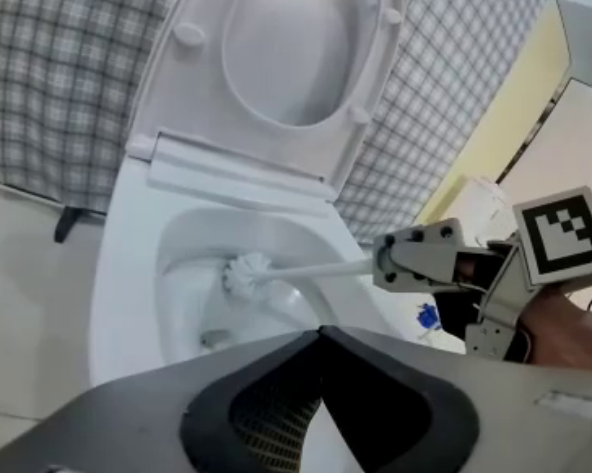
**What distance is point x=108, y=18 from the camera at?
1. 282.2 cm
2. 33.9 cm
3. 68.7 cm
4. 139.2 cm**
2

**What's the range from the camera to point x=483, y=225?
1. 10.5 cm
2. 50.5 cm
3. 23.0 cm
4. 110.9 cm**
4

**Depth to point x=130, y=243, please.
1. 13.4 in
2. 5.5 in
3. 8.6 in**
3

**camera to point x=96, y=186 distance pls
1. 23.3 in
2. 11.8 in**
1

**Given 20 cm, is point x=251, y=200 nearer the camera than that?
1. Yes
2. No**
2

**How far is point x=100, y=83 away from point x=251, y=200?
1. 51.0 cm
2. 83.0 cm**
1

